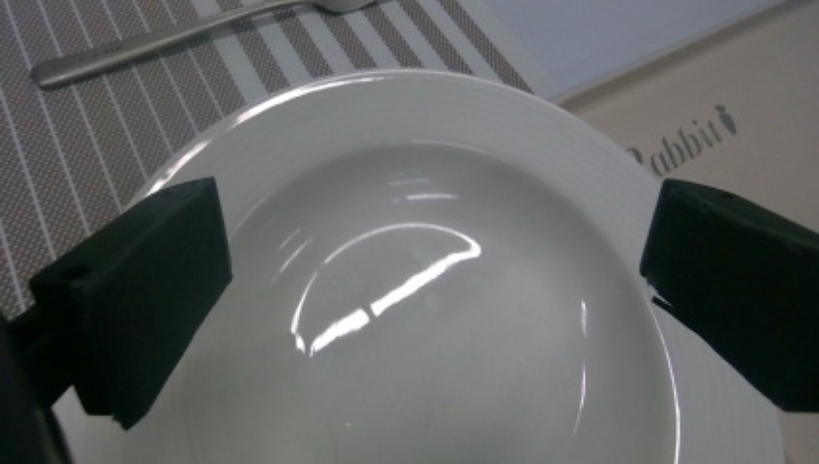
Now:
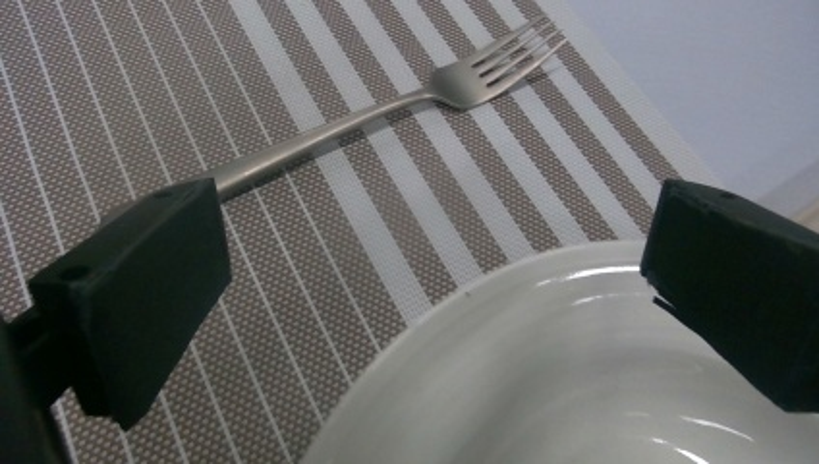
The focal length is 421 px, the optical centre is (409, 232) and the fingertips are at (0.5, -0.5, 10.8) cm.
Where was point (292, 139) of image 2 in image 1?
[195, 22]
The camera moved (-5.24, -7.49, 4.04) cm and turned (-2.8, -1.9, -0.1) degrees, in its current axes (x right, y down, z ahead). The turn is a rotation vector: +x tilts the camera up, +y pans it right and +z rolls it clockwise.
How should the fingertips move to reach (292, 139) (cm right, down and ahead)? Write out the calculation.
Same point in image 1: (195, 22)
Lens distortion: small
Corrected for the turn = (195, 22) rotated by (2.8, 1.9, 0.1) degrees = (207, -1)
Parallax in y = -1 - 139 = -140 px
Pixels from centre = -1 - 232 = -233 px
Depth = (focal length · move down - pixels from centre · move ahead) / parallax = (421 · (-7.49) - (-233) · 4.04) / (-140) = (-3153.29 - (-941.32)) / (-140) = -2211.97 / (-140) = 15.8 cm
Right of the camera = (x - centre x) · depth / focal length = (292 - 409) · 15.8 / 421 = -4.4 cm
Down from the camera = (y - centre y) · depth / focal length = (139 - 232) · 15.8 / 421 = -3.5 cm
From the fingertips = (right, down, depth) - fingertips = (-4.4, -3.5, 15.8) - (0.5, -0.5, 10.8) = (-4.9, -3.0, 5.0) cm
Is that point where the fingertips would close? no
